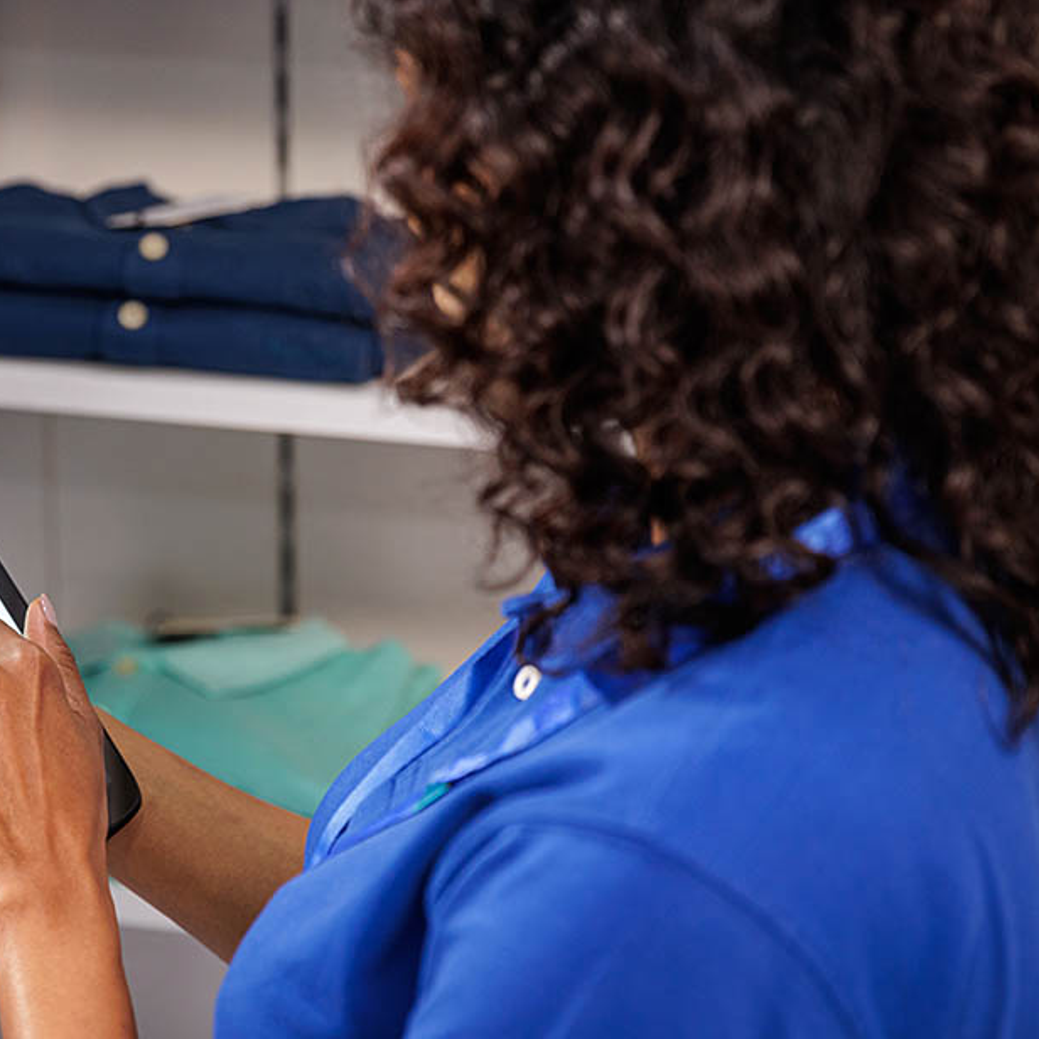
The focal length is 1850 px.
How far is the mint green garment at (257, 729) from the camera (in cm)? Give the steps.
Opposite edges: (75, 636), (341, 769)
True size ≈ 22.6 cm
Apparent size = √((341 − 75)² + (769 − 636)²) = 297 px
Depth = focal length × true size ÷ apparent size = 1850 × 22.6 ÷ 297 = 140.8 cm
